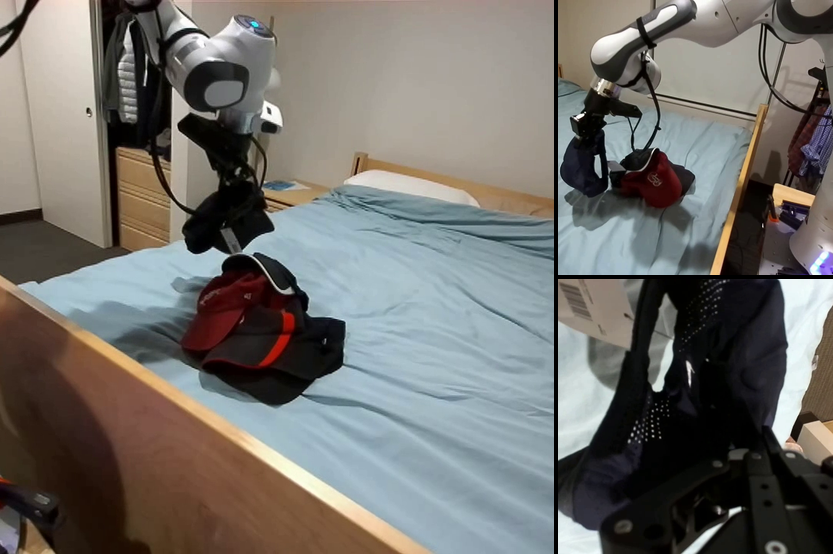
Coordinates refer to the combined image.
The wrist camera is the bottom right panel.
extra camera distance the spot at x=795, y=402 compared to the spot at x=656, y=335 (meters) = 0.187
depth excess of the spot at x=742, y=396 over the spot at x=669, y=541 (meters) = 0.081
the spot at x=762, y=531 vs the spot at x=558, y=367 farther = spot at x=558, y=367
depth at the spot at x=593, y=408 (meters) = 0.409
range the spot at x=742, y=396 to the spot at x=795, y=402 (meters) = 0.430
